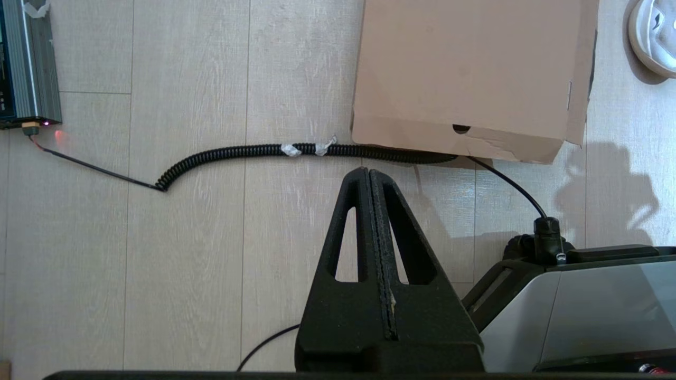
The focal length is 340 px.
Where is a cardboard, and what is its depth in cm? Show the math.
Pixel: (475, 64)
Opposite edges: (358, 63), (590, 83)
Apparent span = √((590 - 358)² + (83 - 63)²) = 233 px
Actual span ≈ 35.0 cm
Depth = focal length × actual span / apparent span = 340 × 35.0 / 233 = 51.1 cm
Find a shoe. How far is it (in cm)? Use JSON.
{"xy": [651, 27], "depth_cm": 58.7}
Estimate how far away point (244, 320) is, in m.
0.607
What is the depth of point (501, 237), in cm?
61.4
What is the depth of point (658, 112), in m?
0.620
